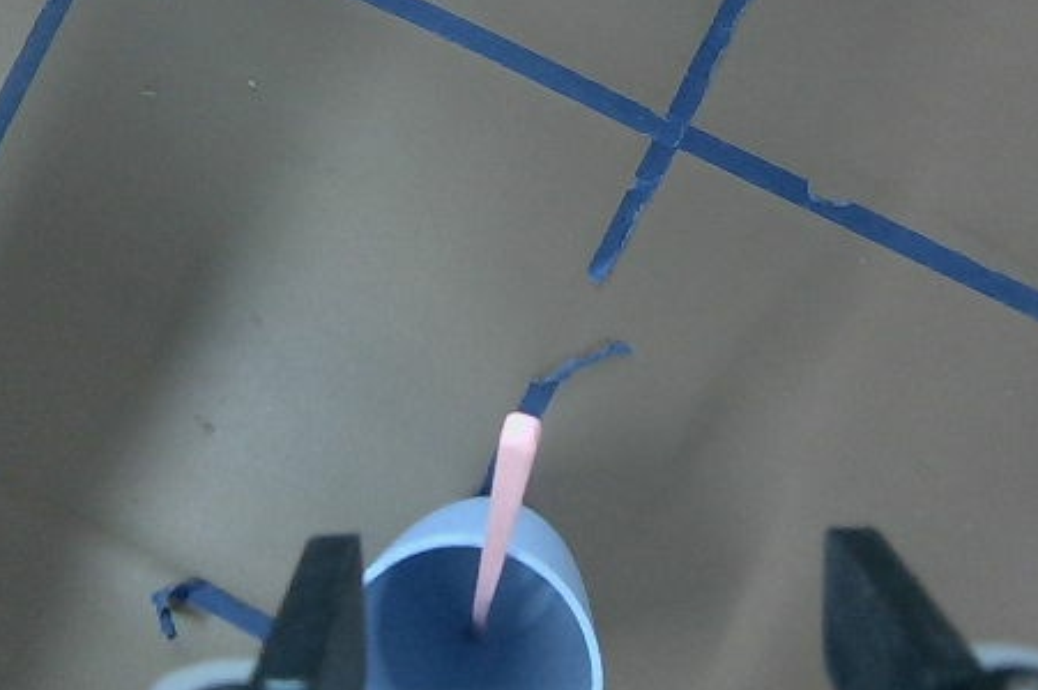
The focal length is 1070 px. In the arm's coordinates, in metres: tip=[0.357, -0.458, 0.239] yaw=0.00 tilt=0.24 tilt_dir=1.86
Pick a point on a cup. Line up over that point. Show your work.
Cup: pixel (514, 686)
Going straight down, the gripper lands at: (593, 422)
Offset right in the image ≈ -0.029 m
Offset up in the image ≈ -0.084 m
Image right, in the arm's axes = (cos(yaw), sin(yaw)) = (cos(0.00), sin(0.00)) = (1.000, 0.000)
Image up, in the arm's axes = (-sin(yaw), cos(yaw)) = (0.000, 1.000)
Move = offset right × image right + offset up × image up = -0.029 × (1.000, 0.000) + (-0.084) × (0.000, 1.000) = (-0.029, -0.084) m
New position = tip + move = (0.357, -0.458) + (-0.029, -0.084) = (0.328, -0.542) m
Length of the move = √((-0.029)² + (-0.084)²) = 0.089 m
Lined up before the move (within 0.02 m)? 0.089 ≥ 0.02, so no
